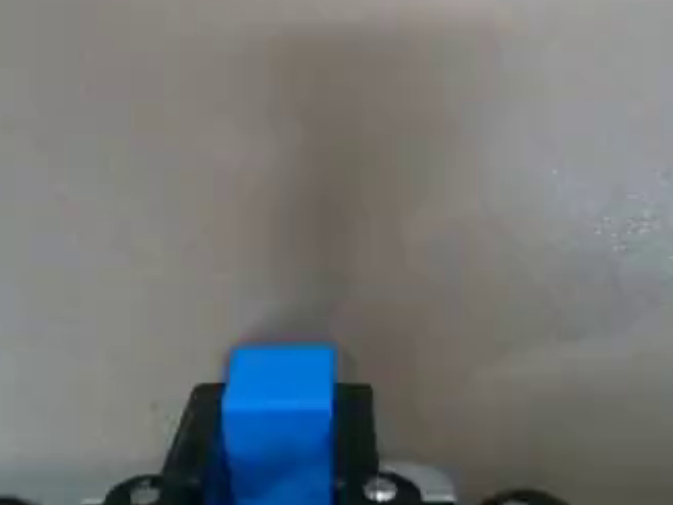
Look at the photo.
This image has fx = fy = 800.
In the wrist cam, what up/down offset separates the end effector's pointing axis from the blue cube seen at [280, 406], in inches? Use signs: + is down.
Answer: -0.5
